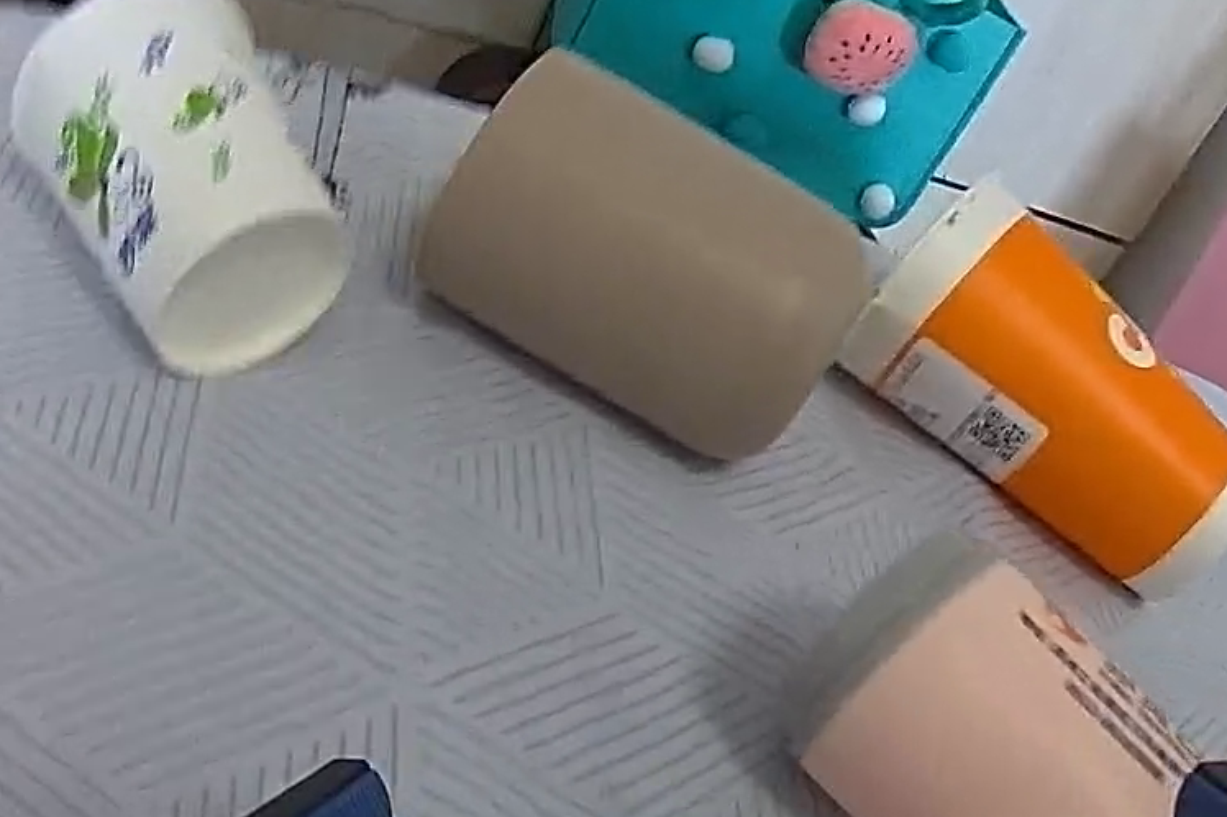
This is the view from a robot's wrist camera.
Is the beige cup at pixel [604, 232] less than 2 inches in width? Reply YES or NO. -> NO
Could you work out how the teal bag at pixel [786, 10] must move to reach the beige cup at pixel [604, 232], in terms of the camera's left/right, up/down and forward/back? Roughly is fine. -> 2 inches left / 10 inches down / 18 inches back
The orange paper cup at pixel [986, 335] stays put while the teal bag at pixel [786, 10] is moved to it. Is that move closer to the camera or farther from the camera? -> closer
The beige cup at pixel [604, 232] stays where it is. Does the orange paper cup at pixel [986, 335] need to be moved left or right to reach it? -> left
